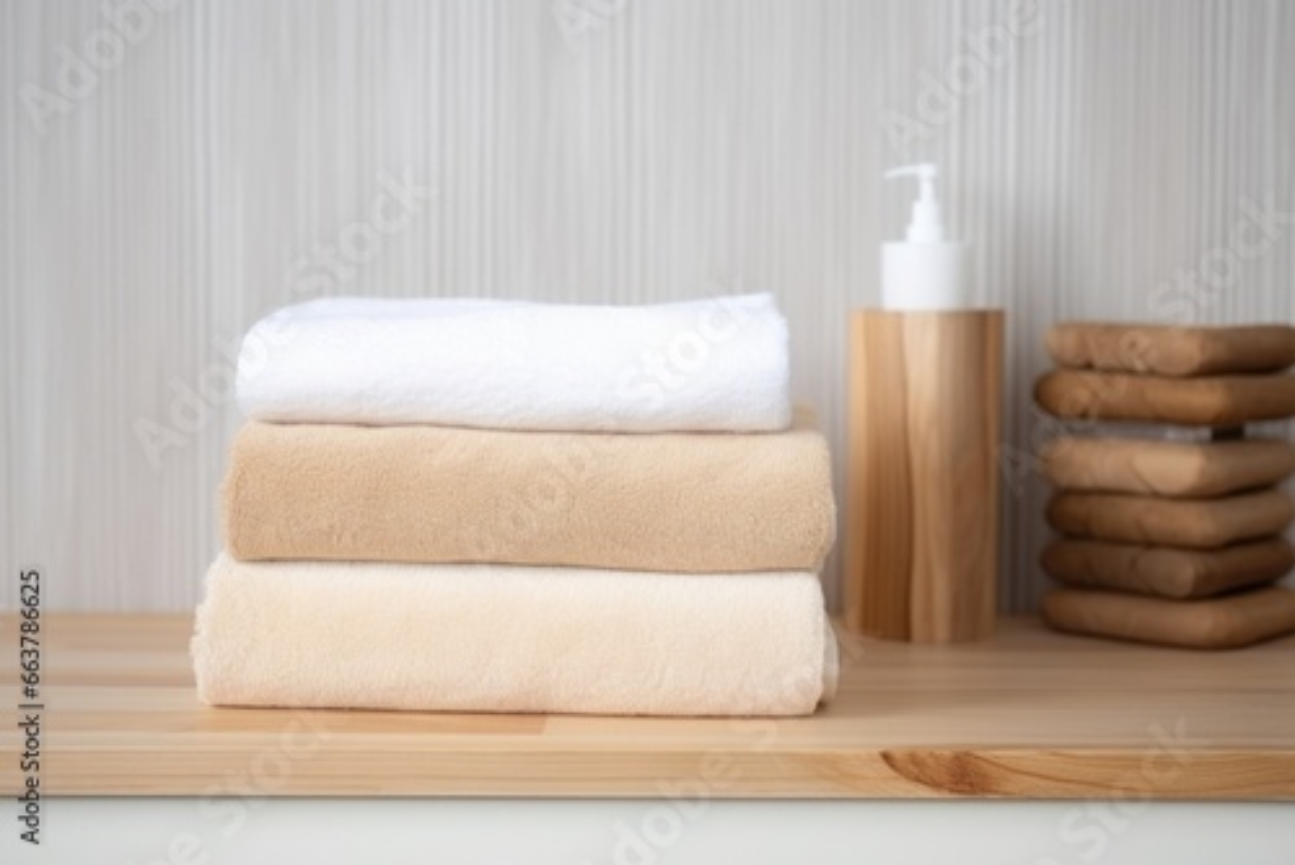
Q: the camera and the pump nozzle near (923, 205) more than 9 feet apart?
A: no
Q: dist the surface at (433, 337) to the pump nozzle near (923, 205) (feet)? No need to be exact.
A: 1
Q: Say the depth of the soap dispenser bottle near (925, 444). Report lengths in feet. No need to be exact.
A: 4
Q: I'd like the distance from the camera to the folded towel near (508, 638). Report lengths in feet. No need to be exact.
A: 4
